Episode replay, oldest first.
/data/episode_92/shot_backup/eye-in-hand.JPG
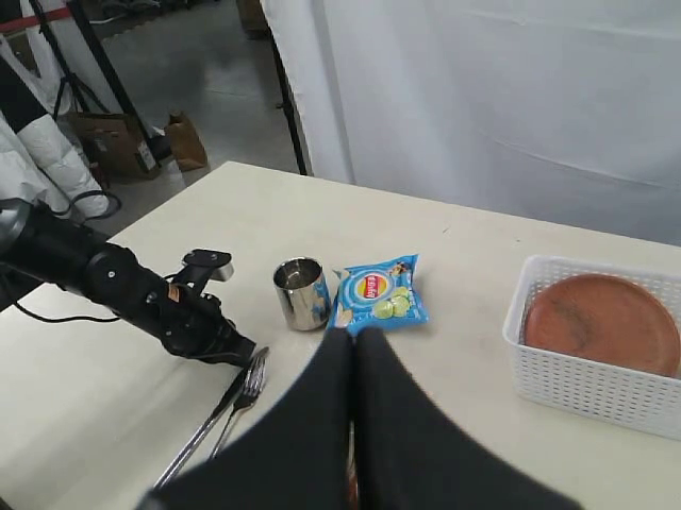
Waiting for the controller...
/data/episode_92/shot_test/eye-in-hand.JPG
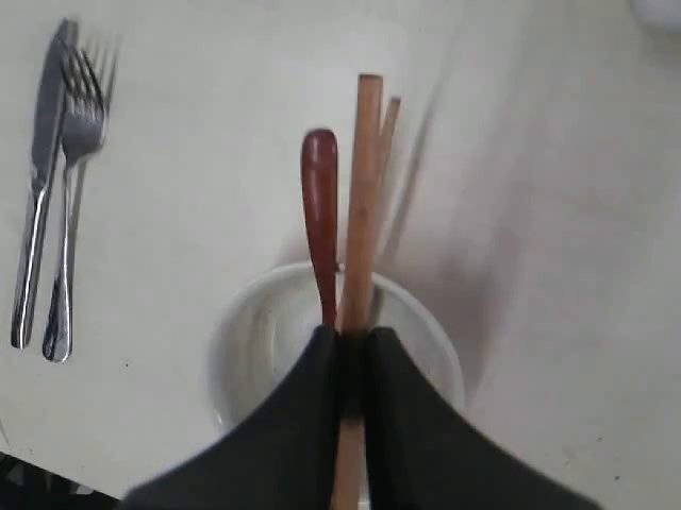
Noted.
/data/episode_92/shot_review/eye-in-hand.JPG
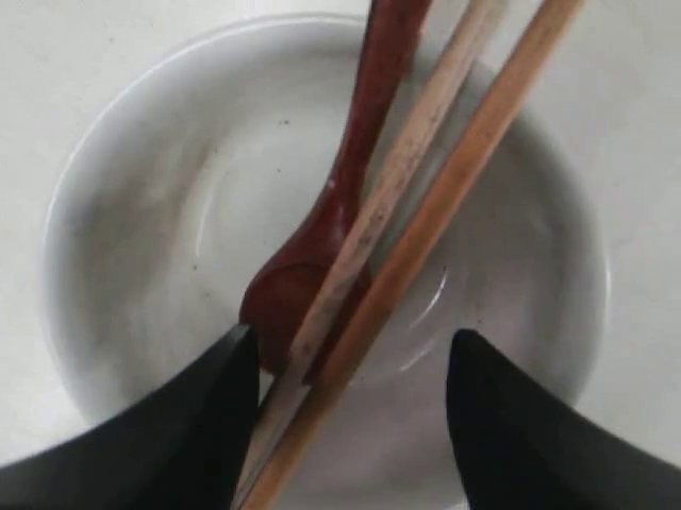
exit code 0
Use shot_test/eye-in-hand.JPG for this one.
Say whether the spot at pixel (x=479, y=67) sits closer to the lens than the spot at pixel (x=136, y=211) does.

Yes

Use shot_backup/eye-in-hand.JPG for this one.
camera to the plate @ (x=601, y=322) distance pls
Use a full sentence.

The depth of the plate @ (x=601, y=322) is 0.566 meters.

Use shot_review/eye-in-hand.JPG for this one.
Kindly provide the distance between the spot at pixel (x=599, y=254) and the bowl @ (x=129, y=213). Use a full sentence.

The segment joining the spot at pixel (x=599, y=254) and the bowl @ (x=129, y=213) has a length of 0.112 meters.

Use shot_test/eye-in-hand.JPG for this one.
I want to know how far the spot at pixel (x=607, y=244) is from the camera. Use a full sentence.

The spot at pixel (x=607, y=244) lies at roughly 0.258 meters from the camera.

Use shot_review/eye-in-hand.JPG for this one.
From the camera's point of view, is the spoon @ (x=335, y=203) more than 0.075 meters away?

Yes

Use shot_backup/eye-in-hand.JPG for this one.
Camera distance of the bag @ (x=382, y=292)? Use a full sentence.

The depth of the bag @ (x=382, y=292) is 0.680 meters.

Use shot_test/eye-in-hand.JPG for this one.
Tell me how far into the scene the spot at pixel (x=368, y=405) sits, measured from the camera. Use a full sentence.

The camera depth at the spot at pixel (x=368, y=405) is 0.084 meters.

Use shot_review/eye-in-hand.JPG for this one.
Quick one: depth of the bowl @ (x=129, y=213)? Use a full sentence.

The photo places the bowl @ (x=129, y=213) at a depth of 0.135 meters.

